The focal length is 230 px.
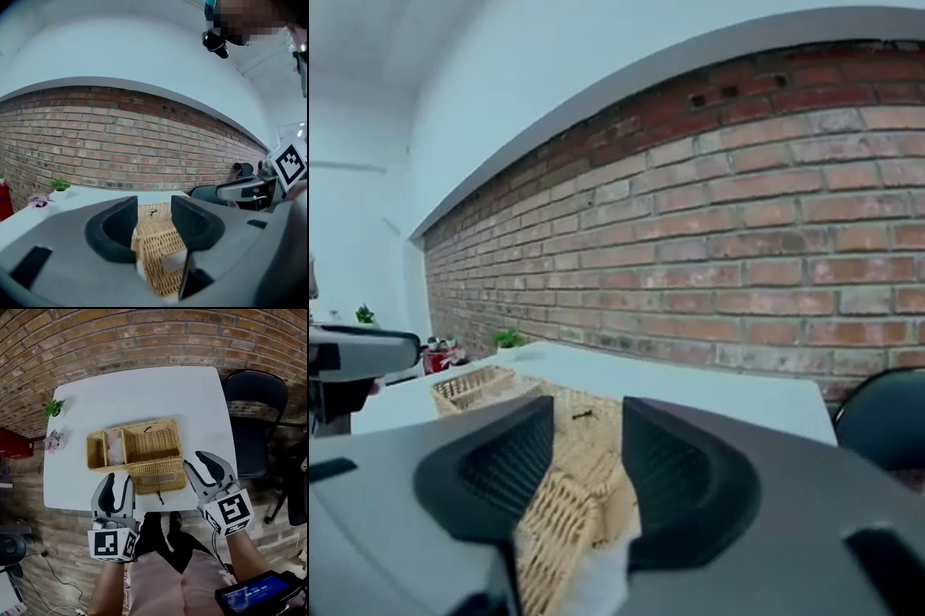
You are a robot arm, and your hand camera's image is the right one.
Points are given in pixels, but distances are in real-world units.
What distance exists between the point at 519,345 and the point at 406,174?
2.255m

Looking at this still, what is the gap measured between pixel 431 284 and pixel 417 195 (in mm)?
733

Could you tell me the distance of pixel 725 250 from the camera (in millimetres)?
454

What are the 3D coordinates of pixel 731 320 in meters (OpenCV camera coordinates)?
(0.240, 0.030, 0.471)

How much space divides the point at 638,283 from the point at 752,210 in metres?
0.298

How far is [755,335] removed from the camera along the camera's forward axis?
45.0 cm

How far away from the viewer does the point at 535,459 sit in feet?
0.296

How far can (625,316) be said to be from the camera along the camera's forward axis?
0.609 meters

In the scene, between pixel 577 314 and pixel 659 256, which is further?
pixel 577 314

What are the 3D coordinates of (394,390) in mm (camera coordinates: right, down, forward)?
(-491, 203, 377)

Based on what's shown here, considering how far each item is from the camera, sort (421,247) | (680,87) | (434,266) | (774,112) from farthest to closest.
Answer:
(421,247), (434,266), (680,87), (774,112)

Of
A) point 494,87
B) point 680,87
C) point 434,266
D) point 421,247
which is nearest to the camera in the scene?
point 680,87

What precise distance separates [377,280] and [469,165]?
1.613 meters

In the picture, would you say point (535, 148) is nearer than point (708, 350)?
No

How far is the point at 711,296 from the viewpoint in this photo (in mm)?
486

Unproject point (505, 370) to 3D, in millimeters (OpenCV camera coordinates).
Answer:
(-183, 108, 357)

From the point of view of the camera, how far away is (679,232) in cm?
49.7

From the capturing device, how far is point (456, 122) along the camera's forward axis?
2.505 ft

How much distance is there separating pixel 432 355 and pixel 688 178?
1.641 metres

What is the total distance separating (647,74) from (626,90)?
0.067m

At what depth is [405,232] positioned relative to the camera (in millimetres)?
1481

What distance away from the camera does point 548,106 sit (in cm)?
45.6

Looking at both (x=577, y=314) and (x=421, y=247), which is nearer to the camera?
(x=577, y=314)
